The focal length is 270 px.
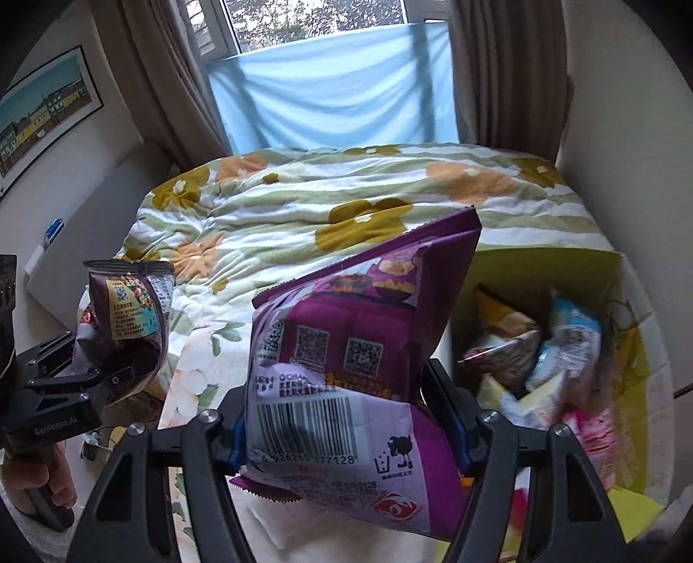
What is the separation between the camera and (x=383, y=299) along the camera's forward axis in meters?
0.08

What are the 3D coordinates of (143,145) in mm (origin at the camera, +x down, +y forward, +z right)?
(-781, 915, -1065)

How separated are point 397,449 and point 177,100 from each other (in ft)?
4.79

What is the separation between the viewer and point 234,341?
1.166 feet

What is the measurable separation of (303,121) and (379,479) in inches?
56.45

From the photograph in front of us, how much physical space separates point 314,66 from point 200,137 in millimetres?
655

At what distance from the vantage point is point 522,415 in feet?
0.53

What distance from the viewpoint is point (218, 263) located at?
2.473 ft

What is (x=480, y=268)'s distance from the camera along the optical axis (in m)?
0.23

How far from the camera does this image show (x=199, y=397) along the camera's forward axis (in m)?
0.31

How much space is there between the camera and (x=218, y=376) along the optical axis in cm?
32.7

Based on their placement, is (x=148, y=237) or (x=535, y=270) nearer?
(x=535, y=270)

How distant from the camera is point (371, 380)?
3.00 inches

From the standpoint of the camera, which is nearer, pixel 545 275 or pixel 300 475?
pixel 300 475

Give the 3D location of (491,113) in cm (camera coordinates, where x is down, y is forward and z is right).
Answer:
(-79.8, 83.4, 64.4)

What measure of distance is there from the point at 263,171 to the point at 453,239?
3.400 feet

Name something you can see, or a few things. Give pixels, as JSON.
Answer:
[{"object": "box", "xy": [624, 355]}]

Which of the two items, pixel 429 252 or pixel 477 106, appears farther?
pixel 477 106
